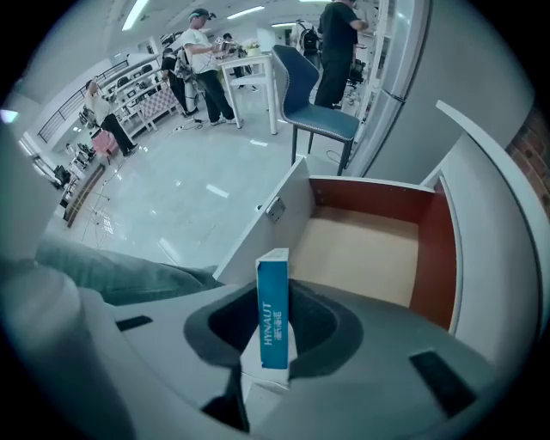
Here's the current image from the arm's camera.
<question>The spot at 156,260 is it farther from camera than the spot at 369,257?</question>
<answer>Yes.</answer>
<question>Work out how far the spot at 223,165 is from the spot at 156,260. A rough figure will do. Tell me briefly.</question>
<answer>Somewhere around 0.92 meters.</answer>
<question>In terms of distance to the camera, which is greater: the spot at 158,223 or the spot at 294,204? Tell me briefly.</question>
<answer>That would be the spot at 158,223.</answer>
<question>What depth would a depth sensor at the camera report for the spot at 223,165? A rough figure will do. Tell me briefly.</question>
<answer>The depth is 1.06 meters.</answer>
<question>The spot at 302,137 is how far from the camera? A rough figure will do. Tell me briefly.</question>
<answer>Depth: 1.19 meters.</answer>
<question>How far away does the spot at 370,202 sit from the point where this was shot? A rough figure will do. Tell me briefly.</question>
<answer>Looks like 0.26 meters.</answer>
